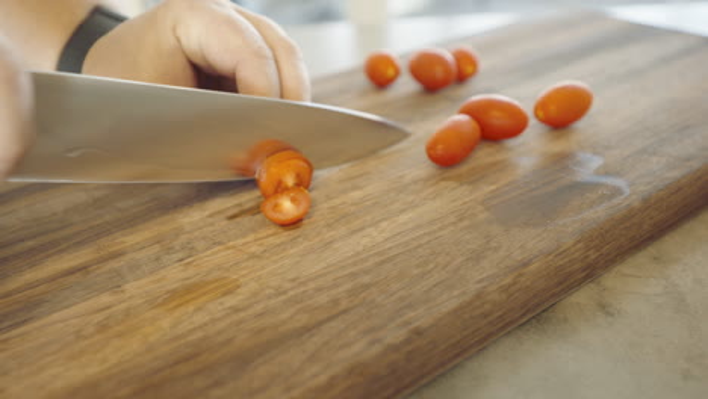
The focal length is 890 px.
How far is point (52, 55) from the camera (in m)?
0.52
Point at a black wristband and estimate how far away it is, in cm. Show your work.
Location: (86, 38)
Edge pixels: (59, 70), (111, 11)
Size in pixels = sqrt((111 - 59)^2 + (70 - 11)^2) = 79 px
Real size ≈ 4.5 cm
Depth = focal length * real size / size in pixels = 890 * 4.5 / 79 = 50.7 cm
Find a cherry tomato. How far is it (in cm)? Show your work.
Location: (496, 115)
Edge pixels: (465, 103), (525, 127)
Size in pixels = sqrt((525 - 465)^2 + (127 - 103)^2) = 65 px
Real size ≈ 3.6 cm
Depth = focal length * real size / size in pixels = 890 * 3.6 / 65 = 49.3 cm
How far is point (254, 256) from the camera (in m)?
0.42
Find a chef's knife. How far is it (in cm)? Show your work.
Location: (179, 130)
Edge pixels: (37, 127), (406, 133)
Size in pixels = sqrt((406 - 37)^2 + (133 - 127)^2) = 369 px
Real size ≈ 18.0 cm
Depth = focal length * real size / size in pixels = 890 * 18.0 / 369 = 43.4 cm
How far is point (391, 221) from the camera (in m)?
0.44
